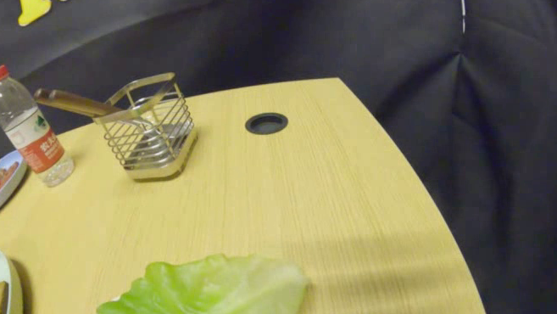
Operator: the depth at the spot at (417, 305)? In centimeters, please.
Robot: It's about 14.3 cm away.
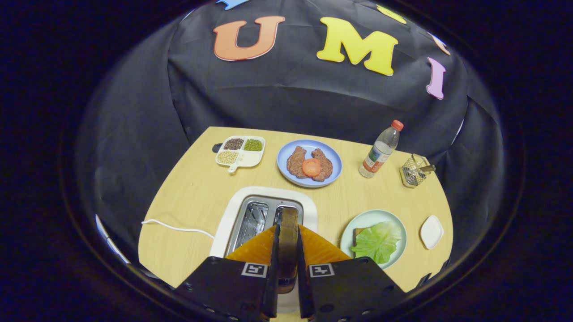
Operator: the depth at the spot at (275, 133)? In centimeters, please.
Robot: It's about 58.5 cm away.
